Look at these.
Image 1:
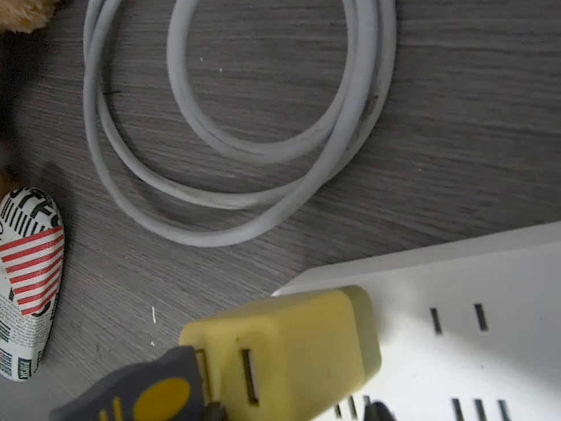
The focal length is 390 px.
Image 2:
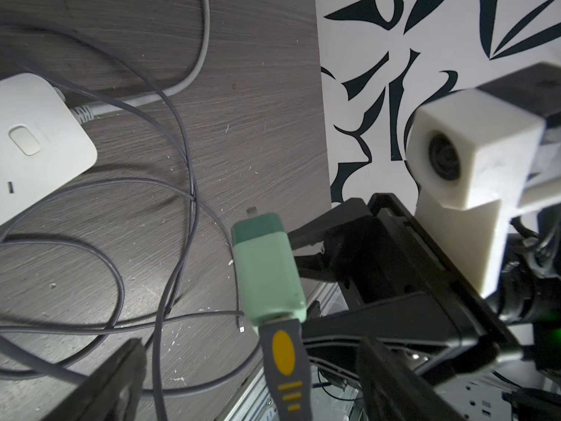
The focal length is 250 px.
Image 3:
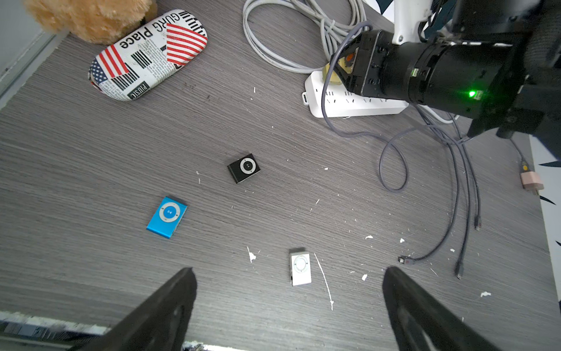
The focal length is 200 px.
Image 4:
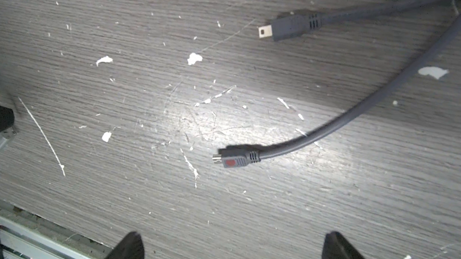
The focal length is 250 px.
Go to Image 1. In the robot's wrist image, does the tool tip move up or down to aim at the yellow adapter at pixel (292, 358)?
Up, toward the yellow adapter at pixel (292, 358).
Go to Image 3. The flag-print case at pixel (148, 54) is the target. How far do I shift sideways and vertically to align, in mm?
Move 177 mm left and 97 mm up to align with the flag-print case at pixel (148, 54).
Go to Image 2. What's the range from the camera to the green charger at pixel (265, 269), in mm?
Looks like 102 mm.
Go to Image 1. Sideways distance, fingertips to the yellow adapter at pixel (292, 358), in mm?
About 3 mm left.
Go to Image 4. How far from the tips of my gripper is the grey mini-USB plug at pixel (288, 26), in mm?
Estimated at 103 mm.
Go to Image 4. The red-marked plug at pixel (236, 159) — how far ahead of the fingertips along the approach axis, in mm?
74 mm.
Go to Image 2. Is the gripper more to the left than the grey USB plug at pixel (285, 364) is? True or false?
True.
